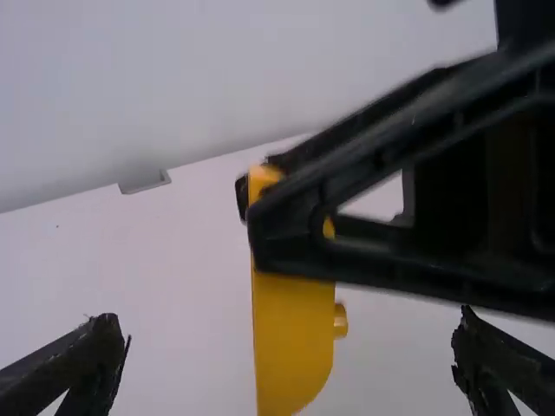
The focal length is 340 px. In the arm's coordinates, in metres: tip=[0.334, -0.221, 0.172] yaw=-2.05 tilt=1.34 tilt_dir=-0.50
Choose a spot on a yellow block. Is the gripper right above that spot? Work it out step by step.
Yellow block: pixel (294, 347)
Going straight down, the gripper lands at: (286, 334)
Error right in the image ~ 0.002 m
Error up in the image ~ -0.007 m
Image right, in the arm's axes = (cos(yaw), sin(yaw)) = (cos(-2.05), sin(-2.05)) = (-0.461, -0.887)
Image up, in the arm's axes = (-sin(yaw), cos(yaw)) = (0.887, -0.461)
Move = error right * image right + error up * image up = 0.002 * (-0.461, -0.887) + (-0.007) * (0.887, -0.461) = (-0.007, 0.001) m
New position = tip + move = (0.334, -0.221) + (-0.007, 0.001) = (0.327, -0.220) m
Distance to move = sqrt((-0.007)**2 + 0.001**2) = 0.007 m
Lined up (within 0.02 m)? 0.007 < 0.02, so yes
